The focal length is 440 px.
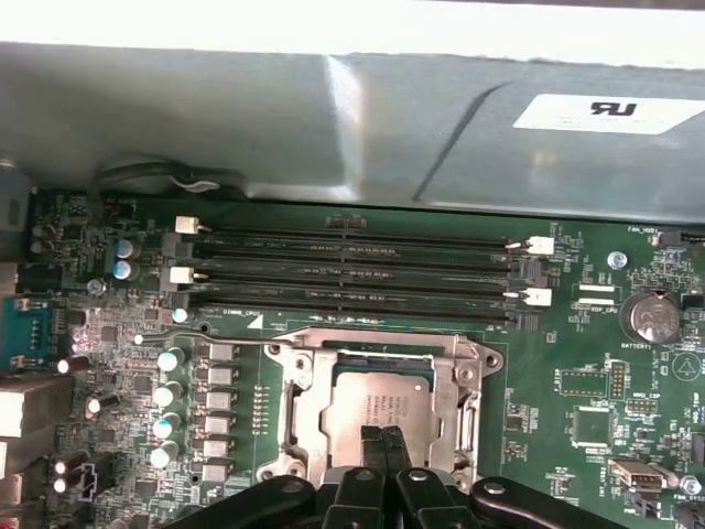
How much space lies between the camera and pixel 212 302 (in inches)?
7.51

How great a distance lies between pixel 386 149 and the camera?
0.11 meters

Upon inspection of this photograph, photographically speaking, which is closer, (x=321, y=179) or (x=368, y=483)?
(x=368, y=483)

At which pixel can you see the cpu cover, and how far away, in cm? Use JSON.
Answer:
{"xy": [361, 337], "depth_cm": 18.8}

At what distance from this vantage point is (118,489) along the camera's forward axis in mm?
191

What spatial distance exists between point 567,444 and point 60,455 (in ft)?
0.73

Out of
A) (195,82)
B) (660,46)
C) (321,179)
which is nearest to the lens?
(660,46)

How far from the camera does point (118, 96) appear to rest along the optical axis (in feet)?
0.32

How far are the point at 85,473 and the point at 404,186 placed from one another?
173 millimetres

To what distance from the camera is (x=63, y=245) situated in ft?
0.64

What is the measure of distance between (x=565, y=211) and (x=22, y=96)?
7.31 inches

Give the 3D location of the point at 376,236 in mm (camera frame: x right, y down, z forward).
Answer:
(11, -15, 190)

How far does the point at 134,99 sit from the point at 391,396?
0.14 metres

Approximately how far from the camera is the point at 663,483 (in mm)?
173

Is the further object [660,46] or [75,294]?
[75,294]

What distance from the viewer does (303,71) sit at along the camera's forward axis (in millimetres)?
81

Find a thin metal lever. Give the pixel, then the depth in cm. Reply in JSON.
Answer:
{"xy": [209, 342], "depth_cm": 18.9}

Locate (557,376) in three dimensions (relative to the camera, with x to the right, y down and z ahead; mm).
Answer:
(90, 46, 188)

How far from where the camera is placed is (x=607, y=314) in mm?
188
